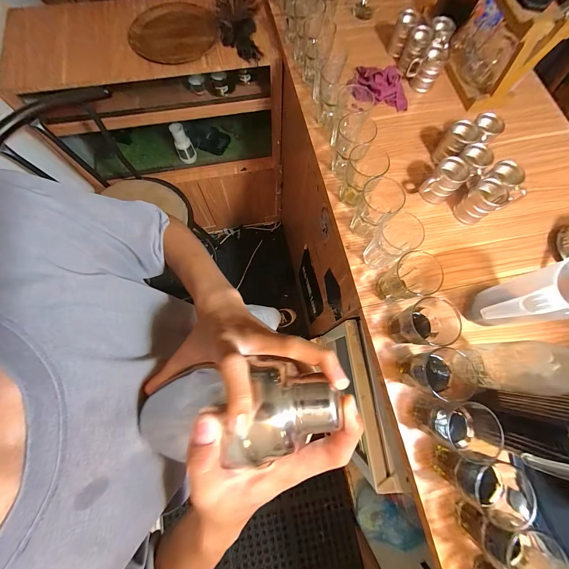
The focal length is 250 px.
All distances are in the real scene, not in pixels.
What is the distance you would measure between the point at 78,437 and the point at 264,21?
1300 millimetres

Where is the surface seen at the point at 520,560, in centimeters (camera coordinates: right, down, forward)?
(38.7, 45.3, 41.1)

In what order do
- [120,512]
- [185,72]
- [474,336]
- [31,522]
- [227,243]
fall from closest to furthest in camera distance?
[31,522] → [120,512] → [474,336] → [185,72] → [227,243]

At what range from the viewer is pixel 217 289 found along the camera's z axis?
0.987 ft

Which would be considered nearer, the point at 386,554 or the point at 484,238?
the point at 484,238

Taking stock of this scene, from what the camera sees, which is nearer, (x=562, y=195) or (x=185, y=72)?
(x=562, y=195)

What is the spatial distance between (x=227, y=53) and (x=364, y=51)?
46.7 centimetres

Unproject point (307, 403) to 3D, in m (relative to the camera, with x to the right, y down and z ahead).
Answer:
(0.017, 0.088, 0.184)

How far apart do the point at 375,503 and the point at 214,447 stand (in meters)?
1.37

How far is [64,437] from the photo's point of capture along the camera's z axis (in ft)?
0.52

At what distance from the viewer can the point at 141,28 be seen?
91.7cm

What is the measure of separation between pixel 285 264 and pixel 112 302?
1307 millimetres

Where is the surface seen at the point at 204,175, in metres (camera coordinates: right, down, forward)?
(-0.400, -0.547, 1.258)

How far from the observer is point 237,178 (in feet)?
4.26

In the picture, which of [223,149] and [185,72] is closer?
[185,72]

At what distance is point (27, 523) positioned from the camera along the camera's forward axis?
0.14 meters

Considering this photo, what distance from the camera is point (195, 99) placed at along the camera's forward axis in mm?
1028

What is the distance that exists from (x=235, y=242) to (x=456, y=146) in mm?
1315

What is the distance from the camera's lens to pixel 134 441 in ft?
0.71

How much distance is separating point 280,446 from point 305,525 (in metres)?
1.52

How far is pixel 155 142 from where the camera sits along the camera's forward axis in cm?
130.5

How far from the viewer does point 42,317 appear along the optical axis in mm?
175

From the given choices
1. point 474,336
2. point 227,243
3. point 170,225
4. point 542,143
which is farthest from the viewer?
point 227,243
